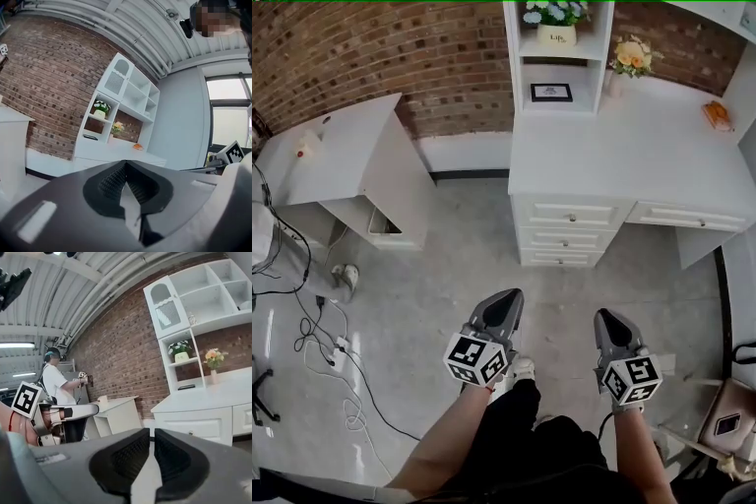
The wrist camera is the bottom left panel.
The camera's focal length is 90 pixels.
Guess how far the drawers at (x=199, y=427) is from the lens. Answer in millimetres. 317 millimetres
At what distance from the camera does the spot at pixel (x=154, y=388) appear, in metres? 1.189 metres
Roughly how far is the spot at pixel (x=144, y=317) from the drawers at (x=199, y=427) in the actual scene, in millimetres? 1411 millimetres
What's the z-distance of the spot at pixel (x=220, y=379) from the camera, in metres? 0.601 metres
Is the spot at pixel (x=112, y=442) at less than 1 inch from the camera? no
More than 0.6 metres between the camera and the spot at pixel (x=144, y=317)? yes
